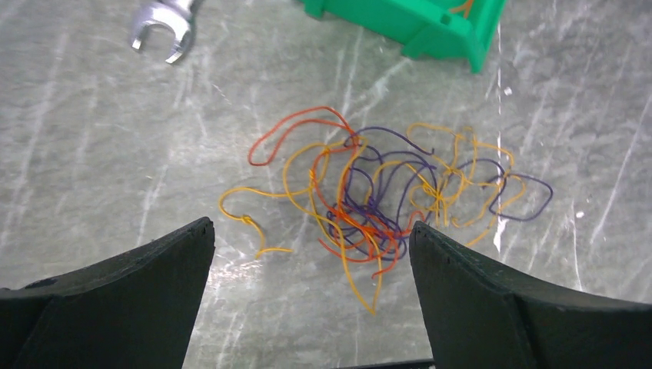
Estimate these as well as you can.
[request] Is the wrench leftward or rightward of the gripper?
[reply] left
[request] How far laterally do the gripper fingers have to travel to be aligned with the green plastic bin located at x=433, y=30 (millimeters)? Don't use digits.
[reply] right by eighty-one millimetres
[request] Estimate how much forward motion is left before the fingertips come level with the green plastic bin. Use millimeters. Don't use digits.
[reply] one hundred fifty-four millimetres
